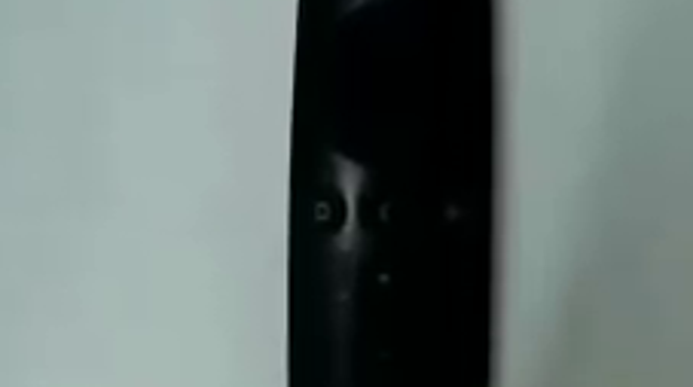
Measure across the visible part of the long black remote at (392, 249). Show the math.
Actual span ~ 3.5 cm
Endpoints: (291, 249), (489, 249)
Span in the image = 489 - 291 = 198 px
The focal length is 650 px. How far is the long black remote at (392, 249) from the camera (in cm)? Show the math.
Depth = focal length * actual span / span in the image = 650 * 3.5 / 198 = 11.5 cm
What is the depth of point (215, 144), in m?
0.134
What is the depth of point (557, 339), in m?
0.127
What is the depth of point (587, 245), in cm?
12.9
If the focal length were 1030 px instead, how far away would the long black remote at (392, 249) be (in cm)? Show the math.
Depth = focal length * actual span / span in the image = 1030 * 3.5 / 198 = 18.2 cm
